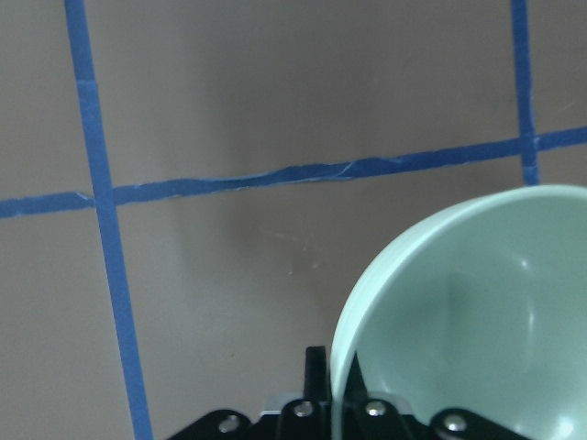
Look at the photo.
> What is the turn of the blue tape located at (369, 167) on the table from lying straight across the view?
7°.
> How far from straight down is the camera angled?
7°.
